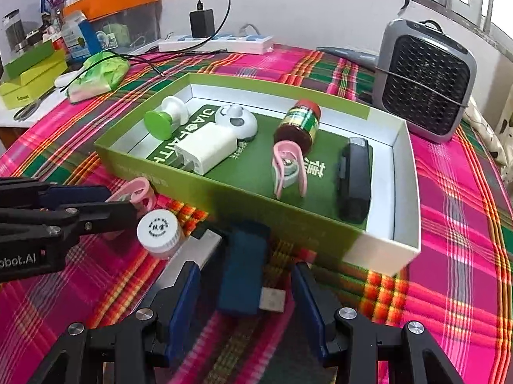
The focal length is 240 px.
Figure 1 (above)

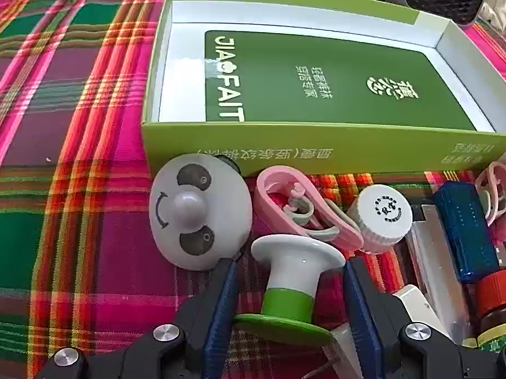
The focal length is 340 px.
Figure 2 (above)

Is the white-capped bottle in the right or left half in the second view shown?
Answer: right
